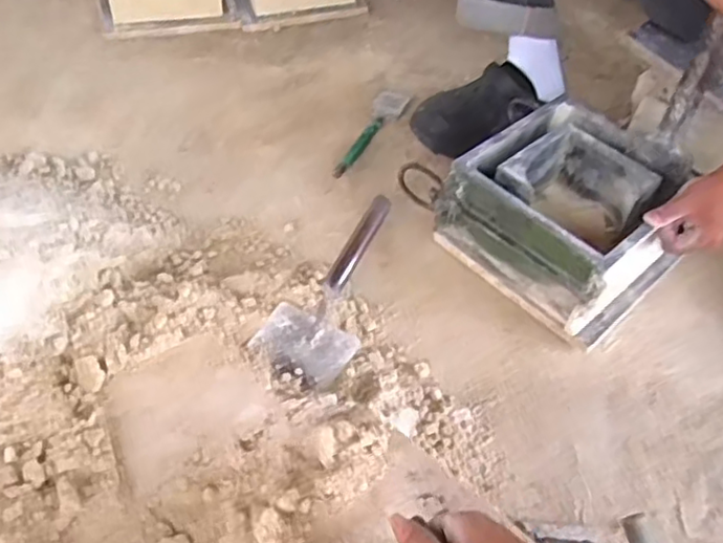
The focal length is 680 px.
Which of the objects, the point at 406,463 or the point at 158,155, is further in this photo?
the point at 158,155

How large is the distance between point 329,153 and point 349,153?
0.032 meters

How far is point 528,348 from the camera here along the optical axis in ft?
2.655

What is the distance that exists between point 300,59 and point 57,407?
2.454 ft

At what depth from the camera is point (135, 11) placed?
46.90 inches

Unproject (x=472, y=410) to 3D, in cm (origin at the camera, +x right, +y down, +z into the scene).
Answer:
(12.4, 15.5, 76.2)

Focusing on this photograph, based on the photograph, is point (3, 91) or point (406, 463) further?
point (3, 91)

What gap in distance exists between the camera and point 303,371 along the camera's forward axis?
0.751 m

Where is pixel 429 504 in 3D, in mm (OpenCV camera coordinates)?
(59, 203, 595)

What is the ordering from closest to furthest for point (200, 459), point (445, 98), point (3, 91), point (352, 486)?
point (352, 486) < point (200, 459) < point (445, 98) < point (3, 91)

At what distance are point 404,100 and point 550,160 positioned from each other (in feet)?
1.040

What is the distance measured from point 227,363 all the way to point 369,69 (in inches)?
25.86

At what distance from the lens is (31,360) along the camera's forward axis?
716 mm

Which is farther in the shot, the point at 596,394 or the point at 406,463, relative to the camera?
the point at 596,394

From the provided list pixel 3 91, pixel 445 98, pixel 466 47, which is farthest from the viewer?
pixel 466 47

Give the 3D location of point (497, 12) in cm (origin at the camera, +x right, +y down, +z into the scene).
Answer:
(18.9, -36.0, 94.8)

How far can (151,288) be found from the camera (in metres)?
0.788

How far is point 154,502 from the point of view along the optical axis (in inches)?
25.47

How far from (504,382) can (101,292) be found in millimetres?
474

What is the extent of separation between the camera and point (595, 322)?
2.655 ft

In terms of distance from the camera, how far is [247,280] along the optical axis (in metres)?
0.825

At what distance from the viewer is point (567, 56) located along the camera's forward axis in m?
1.254

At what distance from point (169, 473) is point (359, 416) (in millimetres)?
192
